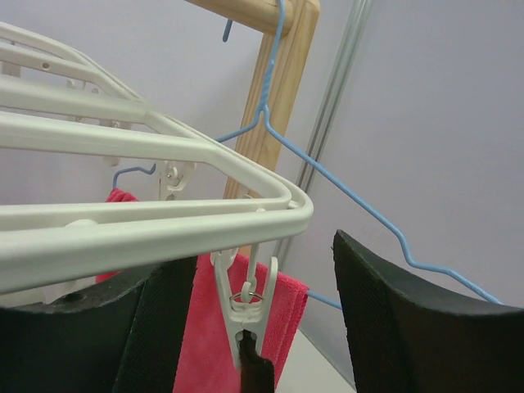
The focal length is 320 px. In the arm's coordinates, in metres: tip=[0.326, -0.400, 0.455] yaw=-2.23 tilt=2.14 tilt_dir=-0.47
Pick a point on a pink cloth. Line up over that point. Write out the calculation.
Pink cloth: pixel (206, 370)
Spot straight below the gripper: (262, 237)
Offset right in the picture ≈ -0.003 m
Offset up in the picture ≈ 0.115 m (as if seen from straight overhead; perspective puts the point's pixel below the landing spot)
Picture right, in the arm's axes = (cos(yaw), sin(yaw)) = (cos(-2.23), sin(-2.23)) = (-0.612, -0.790)
Picture up, in the arm's axes = (-sin(yaw), cos(yaw)) = (0.790, -0.612)
Move = offset right * picture right + offset up * picture up = -0.003 * (-0.612, -0.790) + 0.115 * (0.790, -0.612) = (0.093, -0.068) m
Goal = tip + move = (0.326, -0.400) + (0.093, -0.068) = (0.419, -0.468) m
Distance to move = sqrt(0.093^2 + (-0.068)^2) = 0.115 m
Lined up before the move (within 0.02 m)? 0.115 >= 0.02, so no
